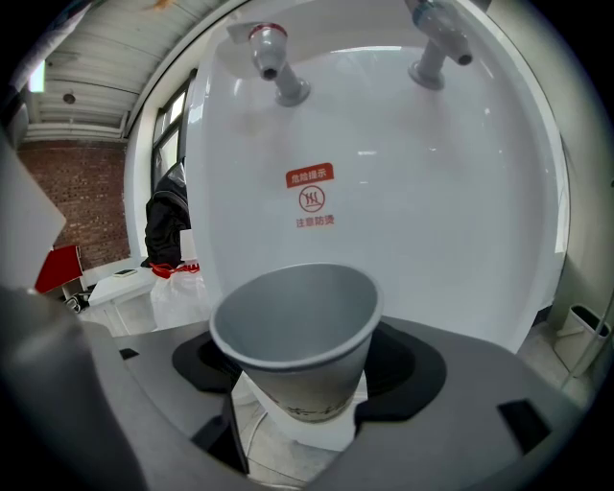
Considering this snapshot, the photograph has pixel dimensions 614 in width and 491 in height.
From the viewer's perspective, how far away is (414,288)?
0.10 metres

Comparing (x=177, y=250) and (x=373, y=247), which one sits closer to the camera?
(x=373, y=247)

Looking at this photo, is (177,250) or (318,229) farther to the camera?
(177,250)

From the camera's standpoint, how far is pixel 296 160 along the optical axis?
107mm

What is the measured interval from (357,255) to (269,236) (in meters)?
0.08

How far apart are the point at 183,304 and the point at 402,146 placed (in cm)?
43.6

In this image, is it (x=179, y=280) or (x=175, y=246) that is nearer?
(x=179, y=280)

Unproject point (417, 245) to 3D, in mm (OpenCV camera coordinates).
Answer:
(86, 2, 97)

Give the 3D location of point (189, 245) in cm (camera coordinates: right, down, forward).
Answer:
(-29.3, 0.8, 30.3)

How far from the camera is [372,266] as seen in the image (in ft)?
0.36

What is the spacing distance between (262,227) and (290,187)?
4.3 cm

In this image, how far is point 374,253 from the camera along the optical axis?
0.349 ft

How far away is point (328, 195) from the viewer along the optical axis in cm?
10.7

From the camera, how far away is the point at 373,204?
0.328 ft

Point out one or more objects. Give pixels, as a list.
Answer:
- cup (293, 336)

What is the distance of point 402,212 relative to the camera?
9.6 cm

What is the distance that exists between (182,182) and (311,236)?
0.61 meters

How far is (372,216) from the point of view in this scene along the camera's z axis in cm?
10.2
